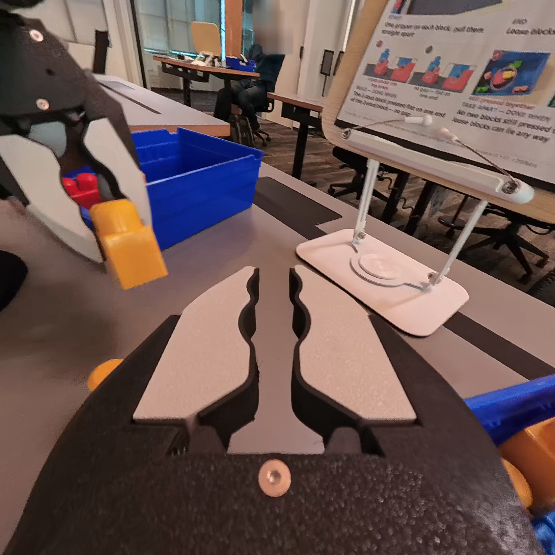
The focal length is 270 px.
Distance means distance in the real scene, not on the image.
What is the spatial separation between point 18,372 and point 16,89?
212mm

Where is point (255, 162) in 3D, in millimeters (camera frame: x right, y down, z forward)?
(-40, -200, 484)

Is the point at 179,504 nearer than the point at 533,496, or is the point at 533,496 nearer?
the point at 179,504

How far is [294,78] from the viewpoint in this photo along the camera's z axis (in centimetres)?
493.4

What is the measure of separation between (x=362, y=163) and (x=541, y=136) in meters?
2.119

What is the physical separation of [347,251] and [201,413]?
412mm

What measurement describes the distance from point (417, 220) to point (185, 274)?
1.949 m

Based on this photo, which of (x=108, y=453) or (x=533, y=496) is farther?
(x=533, y=496)

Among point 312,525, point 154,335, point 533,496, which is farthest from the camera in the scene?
point 533,496

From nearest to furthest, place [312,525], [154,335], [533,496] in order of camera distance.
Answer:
[312,525] → [154,335] → [533,496]

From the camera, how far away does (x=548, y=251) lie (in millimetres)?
2293

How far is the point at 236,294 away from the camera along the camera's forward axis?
0.345 feet

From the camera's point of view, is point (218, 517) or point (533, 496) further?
point (533, 496)

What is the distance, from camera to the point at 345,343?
0.083 meters

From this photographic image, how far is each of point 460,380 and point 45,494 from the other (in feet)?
1.084

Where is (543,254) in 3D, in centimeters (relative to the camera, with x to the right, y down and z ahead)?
(188.2, -15.5, 195.7)

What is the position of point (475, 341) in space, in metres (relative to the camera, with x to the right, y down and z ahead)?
(0.235, 0.077, 0.323)

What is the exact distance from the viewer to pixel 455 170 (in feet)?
0.885

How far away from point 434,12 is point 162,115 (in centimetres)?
78.0

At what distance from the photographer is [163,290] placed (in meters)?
0.327

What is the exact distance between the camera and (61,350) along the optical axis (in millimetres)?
245

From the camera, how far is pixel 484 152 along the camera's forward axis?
10.47 inches

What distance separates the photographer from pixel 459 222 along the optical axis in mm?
2529
